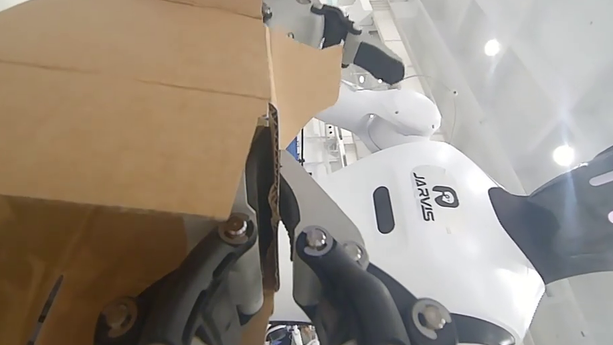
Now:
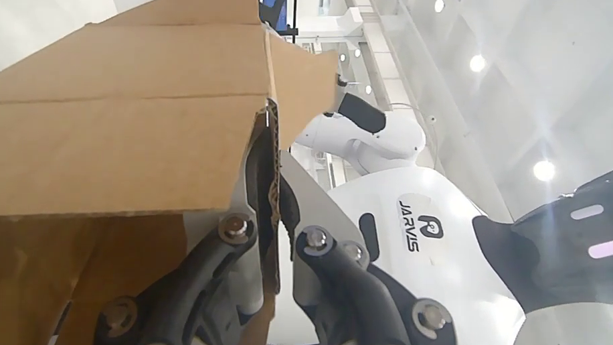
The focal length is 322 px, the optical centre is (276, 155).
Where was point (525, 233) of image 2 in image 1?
[543, 203]
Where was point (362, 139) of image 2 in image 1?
[378, 113]
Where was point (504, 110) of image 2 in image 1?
[520, 94]
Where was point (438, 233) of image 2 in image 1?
[454, 203]
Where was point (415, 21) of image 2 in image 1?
[426, 7]
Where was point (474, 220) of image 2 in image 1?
[490, 190]
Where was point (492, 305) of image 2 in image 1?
[511, 274]
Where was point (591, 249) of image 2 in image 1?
[611, 215]
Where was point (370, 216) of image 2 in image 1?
[384, 189]
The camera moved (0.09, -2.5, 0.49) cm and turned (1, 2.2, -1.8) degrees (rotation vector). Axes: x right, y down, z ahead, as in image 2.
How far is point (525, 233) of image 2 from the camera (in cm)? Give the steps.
Same point in image 1: (543, 203)
Lens distortion: too large to triangulate
Depth ≈ 45.3 cm
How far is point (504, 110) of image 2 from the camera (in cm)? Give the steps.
Same point in image 1: (520, 94)
Lens distortion: too large to triangulate
Depth ≈ 402.9 cm
